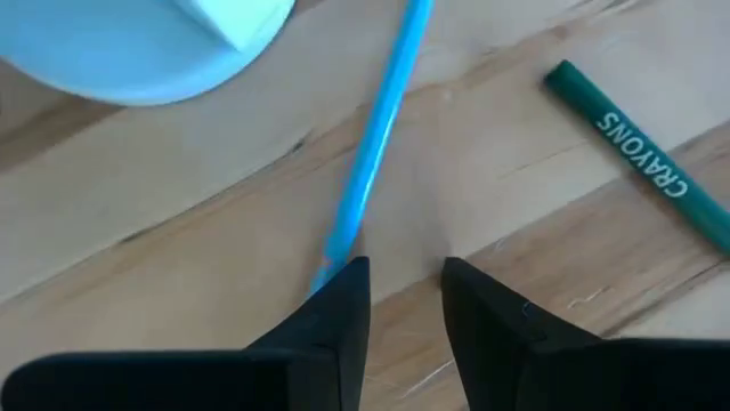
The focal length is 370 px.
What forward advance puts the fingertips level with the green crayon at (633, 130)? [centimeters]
1.5 centimeters
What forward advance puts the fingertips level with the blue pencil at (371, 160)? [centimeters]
1.4 centimeters
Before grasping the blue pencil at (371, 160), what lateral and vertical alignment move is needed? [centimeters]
Left 1.1 centimeters / up 2.9 centimeters
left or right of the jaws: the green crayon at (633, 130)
Right
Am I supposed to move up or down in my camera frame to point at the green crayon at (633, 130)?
Up
